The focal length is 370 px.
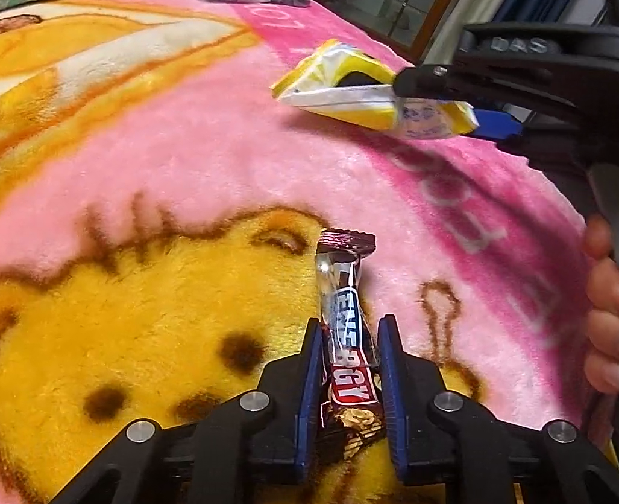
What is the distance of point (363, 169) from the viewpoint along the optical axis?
20.0cm

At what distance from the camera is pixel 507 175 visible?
25.9 cm

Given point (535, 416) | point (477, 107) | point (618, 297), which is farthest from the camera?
point (477, 107)

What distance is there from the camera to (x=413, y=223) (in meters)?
0.183

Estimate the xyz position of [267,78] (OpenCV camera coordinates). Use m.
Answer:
(-0.031, -0.118, 0.235)

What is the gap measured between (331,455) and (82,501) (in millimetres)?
75

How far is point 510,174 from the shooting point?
0.265m

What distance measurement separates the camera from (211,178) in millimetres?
160

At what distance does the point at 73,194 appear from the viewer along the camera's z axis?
0.131 m

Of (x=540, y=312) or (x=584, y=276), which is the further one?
(x=584, y=276)

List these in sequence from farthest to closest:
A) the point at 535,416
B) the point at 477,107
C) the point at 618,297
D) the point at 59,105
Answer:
the point at 477,107
the point at 59,105
the point at 535,416
the point at 618,297

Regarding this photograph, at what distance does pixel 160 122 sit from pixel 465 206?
18.0cm

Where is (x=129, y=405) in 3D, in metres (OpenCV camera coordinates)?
(-0.053, 0.044, 0.093)

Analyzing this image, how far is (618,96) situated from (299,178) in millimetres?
143

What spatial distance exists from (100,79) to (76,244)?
12.0 cm

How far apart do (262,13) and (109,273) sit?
0.335m

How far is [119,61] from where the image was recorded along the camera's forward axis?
19.2 cm

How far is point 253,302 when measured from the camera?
128 millimetres

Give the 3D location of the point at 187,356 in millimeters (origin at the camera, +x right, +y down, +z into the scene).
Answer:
(-39, 32, 109)

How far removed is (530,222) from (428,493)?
0.655 ft

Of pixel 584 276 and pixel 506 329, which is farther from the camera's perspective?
pixel 584 276

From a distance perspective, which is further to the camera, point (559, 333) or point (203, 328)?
point (559, 333)

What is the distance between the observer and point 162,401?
0.097 meters
